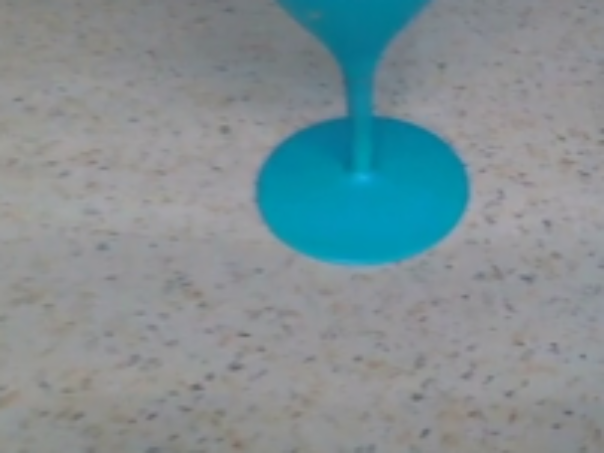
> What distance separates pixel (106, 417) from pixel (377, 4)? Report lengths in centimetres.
13.3 cm
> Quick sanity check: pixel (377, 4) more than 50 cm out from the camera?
Nope
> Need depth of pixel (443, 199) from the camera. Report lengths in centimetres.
25.7 cm
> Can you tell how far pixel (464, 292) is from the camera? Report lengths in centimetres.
23.1 cm
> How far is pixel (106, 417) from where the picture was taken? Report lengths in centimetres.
21.1 cm
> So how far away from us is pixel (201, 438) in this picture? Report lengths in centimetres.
20.3 cm
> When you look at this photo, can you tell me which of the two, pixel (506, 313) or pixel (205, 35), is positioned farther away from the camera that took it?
Pixel (205, 35)
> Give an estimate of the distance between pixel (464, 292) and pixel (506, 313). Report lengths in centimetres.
1.5 cm
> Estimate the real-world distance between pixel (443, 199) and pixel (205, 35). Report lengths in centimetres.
14.8 cm
